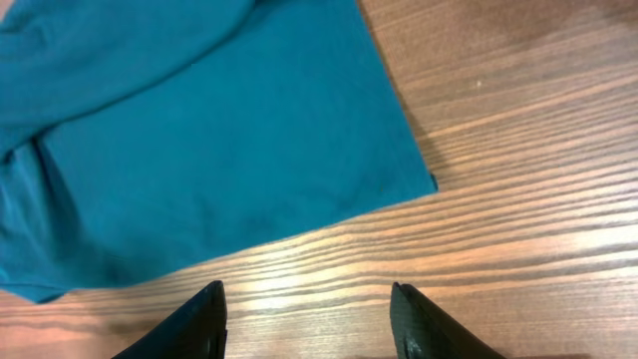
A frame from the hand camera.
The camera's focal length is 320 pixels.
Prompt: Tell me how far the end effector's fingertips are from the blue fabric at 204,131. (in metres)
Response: 0.269

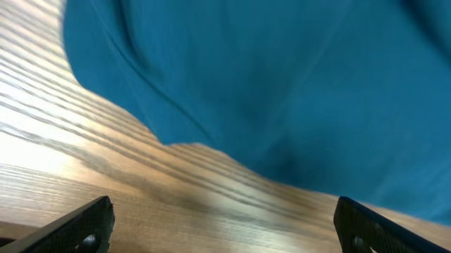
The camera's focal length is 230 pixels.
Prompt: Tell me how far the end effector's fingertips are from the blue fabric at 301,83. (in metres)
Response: 0.170

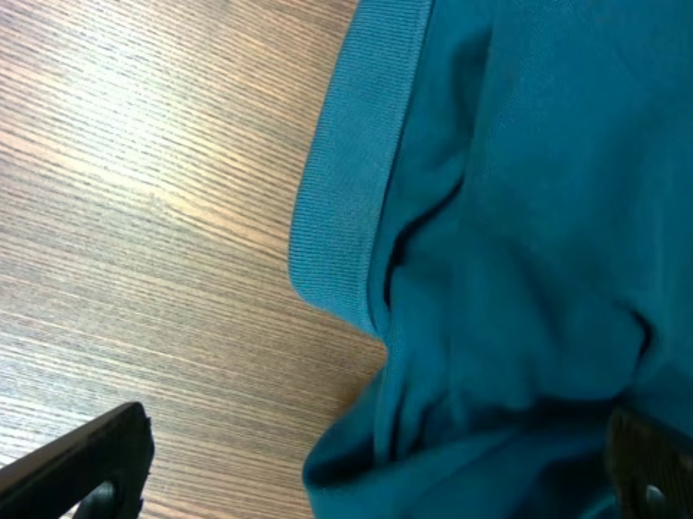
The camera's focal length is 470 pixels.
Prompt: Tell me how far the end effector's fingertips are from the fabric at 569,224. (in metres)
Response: 0.116

